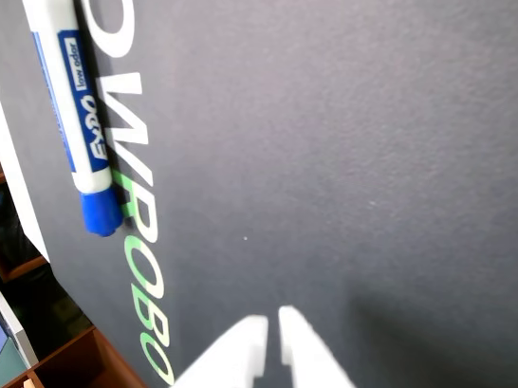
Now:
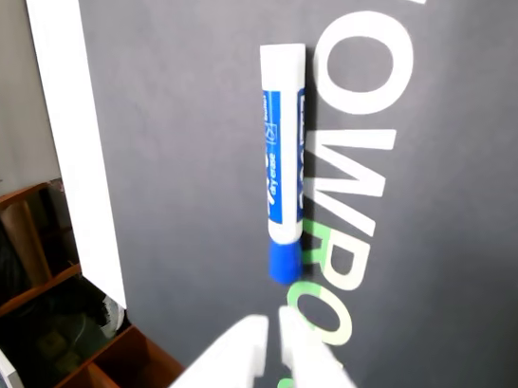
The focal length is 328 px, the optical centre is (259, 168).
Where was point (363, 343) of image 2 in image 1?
[173, 295]
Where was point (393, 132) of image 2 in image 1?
[138, 75]
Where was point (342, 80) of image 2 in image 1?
[101, 21]
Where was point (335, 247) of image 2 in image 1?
[137, 199]
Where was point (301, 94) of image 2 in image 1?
[65, 36]
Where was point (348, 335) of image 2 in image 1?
[162, 287]
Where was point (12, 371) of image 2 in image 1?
[20, 329]
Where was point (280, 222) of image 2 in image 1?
[74, 170]
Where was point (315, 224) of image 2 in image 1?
[122, 176]
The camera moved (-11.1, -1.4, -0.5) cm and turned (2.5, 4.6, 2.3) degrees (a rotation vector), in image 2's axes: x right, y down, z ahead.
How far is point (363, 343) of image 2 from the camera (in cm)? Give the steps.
In image 1: (173, 295)
Lens distortion: small
With the camera's turn undone = (173, 295) rotated by (-2.5, -4.6, -2.3) degrees = (148, 319)
Shift in x = 148 - 363 = -215 px
Pixels from centre = 148 - 259 = -111 px
Depth = (focal length · move right - pixels from centre · move ahead) / shift = (328 · (-11.1) - (-111) · (-0.5)) / (-215) = (-3640.8 - 55.5) / (-215) = -3696.3 / (-215) = 17.2 cm
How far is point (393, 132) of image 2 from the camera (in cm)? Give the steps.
In image 1: (138, 75)
Lens distortion: small
With the camera's turn undone = (138, 75) rotated by (-2.5, -4.6, -2.3) degrees = (105, 93)
Shift in x = 105 - 393 = -288 px
Pixels from centre = 105 - 259 = -154 px
Depth = (focal length · move right - pixels from centre · move ahead) / shift = (328 · (-11.1) - (-154) · (-0.5)) / (-288) = (-3640.8 - 77) / (-288) = -3717.8 / (-288) = 12.9 cm
